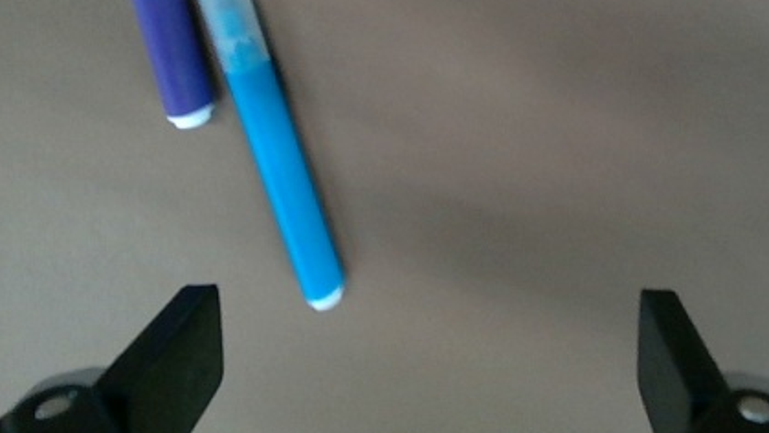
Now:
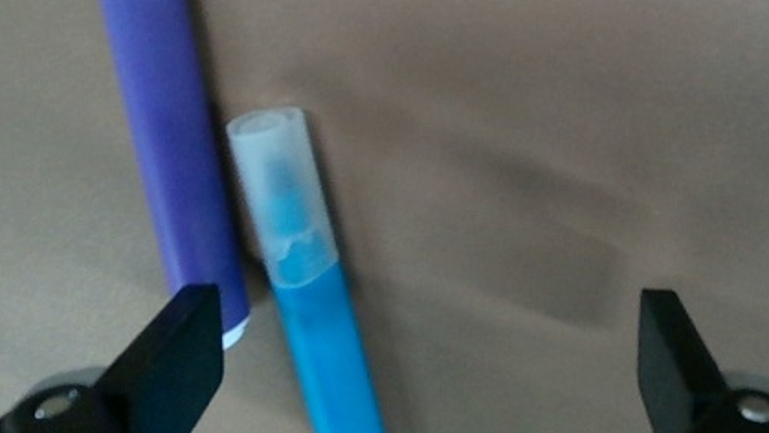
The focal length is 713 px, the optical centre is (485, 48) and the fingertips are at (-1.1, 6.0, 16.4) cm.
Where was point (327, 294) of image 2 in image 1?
[264, 81]
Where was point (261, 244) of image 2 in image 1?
[215, 44]
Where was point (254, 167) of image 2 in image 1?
out of view
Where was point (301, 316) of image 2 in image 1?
[246, 95]
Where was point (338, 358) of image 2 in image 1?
[276, 133]
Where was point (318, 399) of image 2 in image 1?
[265, 162]
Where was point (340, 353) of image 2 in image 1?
[277, 128]
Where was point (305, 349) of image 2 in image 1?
[251, 120]
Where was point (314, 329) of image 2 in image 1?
[256, 105]
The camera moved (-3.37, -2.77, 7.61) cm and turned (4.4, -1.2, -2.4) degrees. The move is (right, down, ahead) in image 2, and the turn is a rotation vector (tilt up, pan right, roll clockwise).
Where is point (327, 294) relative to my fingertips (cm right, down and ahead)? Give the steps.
Match in image 1: (264, 81)
Lens distortion: small
With the camera's turn undone = (264, 81) rotated by (-4.4, 1.2, 2.4) degrees = (277, 127)
Disparity in y = 127 - 294 = -167 px
Pixels from centre = 127 - 48 = 79 px
Depth = (focal length × move down - pixels from centre × move ahead) / disparity = (713 × (-2.77) - 79 × 7.61) / (-167) = (-1975.01 - 601.19) / (-167) = -2576.2 / (-167) = 15.4 cm
Right of the camera = (x - centre x) × depth / focal length = (327 - 485) × 15.4 / 713 = -3.4 cm
Down from the camera = (y - centre y) × depth / focal length = (294 - 48) × 15.4 / 713 = 5.3 cm
Offset = (right, down, depth) - fingertips = (-3.4, 5.3, 15.4) - (-1.1, 6.0, 16.4) = (-2.3, -0.7, -1.0) cm
If I closed now, would that point be between the fingertips? maybe
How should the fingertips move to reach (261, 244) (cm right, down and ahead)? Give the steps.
Match in image 1: (215, 44)
Lens distortion: small
With the camera's turn undone = (215, 44) rotated by (-4.4, 1.2, 2.4) degrees = (231, 88)
Disparity in y = 88 - 244 = -156 px
Pixels from centre = 88 - 48 = 40 px
Depth = (focal length × move down - pixels from centre × move ahead) / disparity = (713 × (-2.77) - 40 × 7.61) / (-156) = (-1975.01 - 304.4) / (-156) = -2279.41 / (-156) = 14.6 cm
Right of the camera = (x - centre x) × depth / focal length = (261 - 485) × 14.6 / 713 = -4.6 cm
Down from the camera = (y - centre y) × depth / focal length = (244 - 48) × 14.6 / 713 = 4.0 cm
Offset = (right, down, depth) - fingertips = (-4.6, 4.0, 14.6) - (-1.1, 6.0, 16.4) = (-3.5, -2.0, -1.8) cm
If I closed now, would that point be between the fingertips? no
